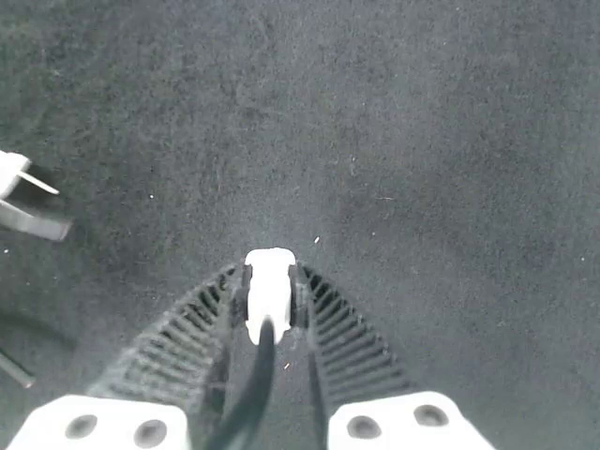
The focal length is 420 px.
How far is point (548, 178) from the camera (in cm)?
18.6
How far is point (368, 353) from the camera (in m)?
0.092
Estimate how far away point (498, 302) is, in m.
0.189
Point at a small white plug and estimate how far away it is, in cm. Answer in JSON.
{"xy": [270, 304], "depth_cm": 12.1}
